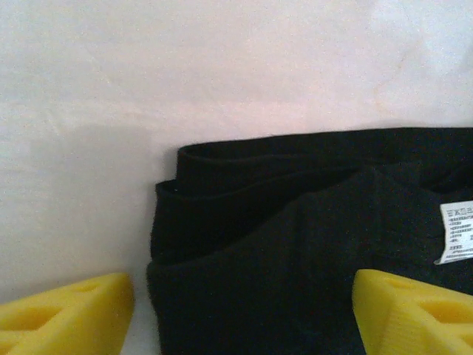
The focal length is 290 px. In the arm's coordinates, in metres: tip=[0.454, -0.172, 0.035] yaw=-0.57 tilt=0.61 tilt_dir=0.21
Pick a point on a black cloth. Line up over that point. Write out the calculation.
Black cloth: pixel (268, 223)
Going straight down, the gripper lands at: (241, 285)
Gap right in the image ~ 0.008 m
Gap up in the image ~ 0.019 m
Image right, in the arm's axes = (cos(yaw), sin(yaw)) = (cos(-0.57), sin(-0.57)) = (0.842, -0.540)
Image up, in the arm's axes = (-sin(yaw), cos(yaw)) = (0.540, 0.842)
Move = gap right * image right + gap up * image up = 0.008 * (0.842, -0.540) + 0.019 * (0.540, 0.842) = (0.017, 0.012) m
Goal = tip + move = (0.454, -0.172) + (0.017, 0.012) = (0.471, -0.160) m
Distance to move = sqrt(0.017**2 + 0.012**2) = 0.021 m
Already lined up (within 0.02 m)? 0.021 >= 0.02, so no
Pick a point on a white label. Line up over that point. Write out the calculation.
White label: pixel (457, 214)
Going straight down, the gripper lands at: (241, 285)
Gap right in the image ~ 0.096 m
Gap up in the image ~ 0.017 m
Image right, in the arm's axes = (cos(yaw), sin(yaw)) = (cos(-0.57), sin(-0.57)) = (0.842, -0.540)
Image up, in the arm's axes = (-sin(yaw), cos(yaw)) = (0.540, 0.842)
Move = gap right * image right + gap up * image up = 0.096 * (0.842, -0.540) + 0.017 * (0.540, 0.842) = (0.090, -0.038) m
Goal = tip + move = (0.454, -0.172) + (0.090, -0.038) = (0.544, -0.210) m
Distance to move = sqrt(0.090**2 + (-0.038)**2) = 0.098 m
Already lined up (within 0.02 m)? 0.098 >= 0.02, so no
